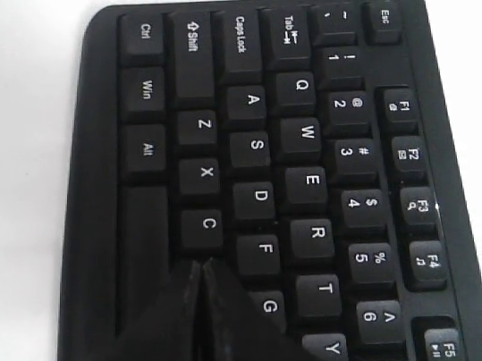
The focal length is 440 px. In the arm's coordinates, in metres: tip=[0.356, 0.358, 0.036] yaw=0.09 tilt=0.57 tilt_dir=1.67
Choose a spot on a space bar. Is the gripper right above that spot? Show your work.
Space bar: at (144, 254)
Going straight down, the gripper lands at: (198, 309)
Error right in the image ≈ -0.018 m
Error up in the image ≈ 0.018 m
Image right, in the arm's axes = (cos(yaw), sin(yaw)) = (cos(0.09), sin(0.09)) = (0.996, 0.090)
Image up, in the arm's axes = (-sin(yaw), cos(yaw)) = (-0.090, 0.996)
Move = error right × image right + error up × image up = -0.018 × (0.996, 0.090) + 0.018 × (-0.090, 0.996) = (-0.020, 0.016) m
Target = tip + move = (0.356, 0.358) + (-0.020, 0.016) = (0.336, 0.374) m
Length of the move = √((-0.020)² + 0.016²) = 0.026 m
Lined up (within 0.02 m)? 0.026 ≥ 0.02, so no
